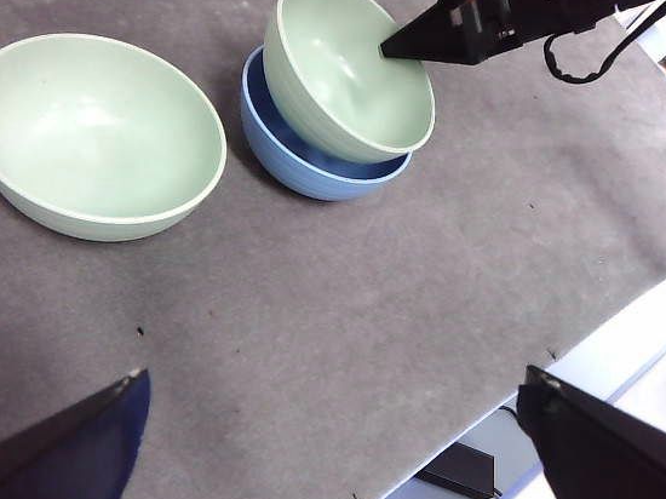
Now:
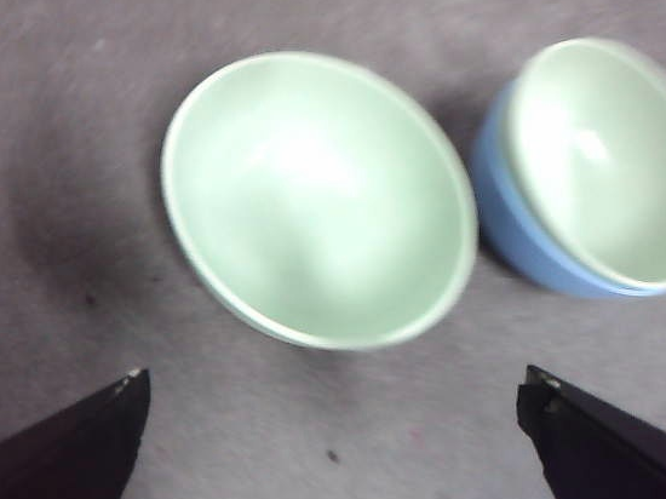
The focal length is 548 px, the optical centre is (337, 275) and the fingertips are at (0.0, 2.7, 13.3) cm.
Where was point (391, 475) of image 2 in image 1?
[193, 340]
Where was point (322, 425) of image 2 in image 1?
[130, 310]
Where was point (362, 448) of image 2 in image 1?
[166, 324]
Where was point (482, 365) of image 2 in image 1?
[267, 263]
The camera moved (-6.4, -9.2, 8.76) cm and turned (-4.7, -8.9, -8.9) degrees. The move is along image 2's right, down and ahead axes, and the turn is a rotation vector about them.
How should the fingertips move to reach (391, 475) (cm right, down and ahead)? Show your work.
In image 1: (193, 340)
Lens distortion: small
With the camera's turn undone = (193, 340) rotated by (4.7, 8.9, 8.9) degrees = (277, 278)
Disparity in y = 278 − 475 = -197 px
Pixels from centre = 278 − 275 = 3 px
Depth = (focal length × move down − pixels from centre × move ahead) ÷ disparity = (548 × (-9.2) − 3 × 8.76) ÷ (-197) = (-5041.6 − 26.28) ÷ (-197) = -5067.88 ÷ (-197) = 25.7 cm
Right of the camera = (x − centre x) × depth ÷ focal length = (391 − 337) × 25.7 ÷ 548 = 2.5 cm
Down from the camera = (y − centre y) × depth ÷ focal length = (475 − 275) × 25.7 ÷ 548 = 9.4 cm
From the fingertips = (right, down, depth) − fingertips = (2.5, 9.4, 25.7) − (0.0, 2.7, 13.3) = (2.5, 6.7, 12.4) cm
Between the fingers? no
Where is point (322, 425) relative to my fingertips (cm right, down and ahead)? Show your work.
In image 1: (130, 310)
Lens distortion: small
With the camera's turn undone = (130, 310) rotated by (4.7, 8.9, 8.9) degrees = (223, 240)
Disparity in y = 240 − 425 = -185 px
Pixels from centre = 240 − 275 = -35 px
Depth = (focal length × move down − pixels from centre × move ahead) ÷ disparity = (548 × (-9.2) − (-35) × 8.76) ÷ (-185) = (-5041.6 − (-306.6)) ÷ (-185) = -4735 ÷ (-185) = 25.6 cm
Right of the camera = (x − centre x) × depth ÷ focal length = (322 − 337) × 25.6 ÷ 548 = -0.7 cm
Down from the camera = (y − centre y) × depth ÷ focal length = (425 − 275) × 25.6 ÷ 548 = 7.0 cm
From the fingertips = (right, down, depth) − fingertips = (-0.7, 7.0, 25.6) − (0.0, 2.7, 13.3) = (-0.7, 4.3, 12.3) cm
Between the fingers? no
